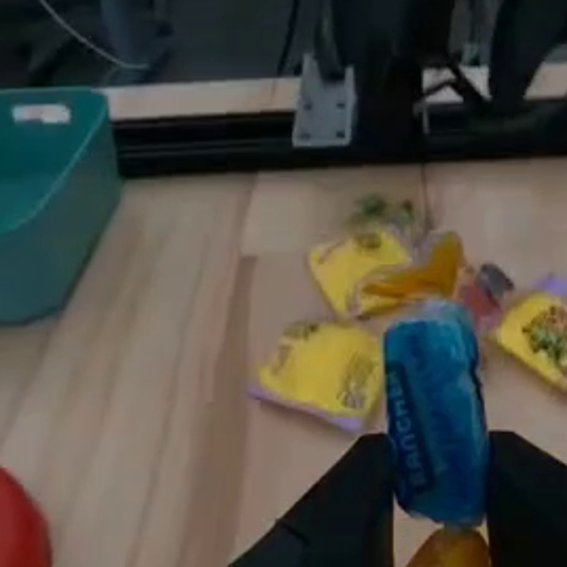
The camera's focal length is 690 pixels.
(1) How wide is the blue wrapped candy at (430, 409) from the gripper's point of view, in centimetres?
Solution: about 1.4 centimetres
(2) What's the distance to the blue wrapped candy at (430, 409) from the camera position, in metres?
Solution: about 0.099 metres
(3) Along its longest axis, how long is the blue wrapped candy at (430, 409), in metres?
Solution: about 0.031 metres
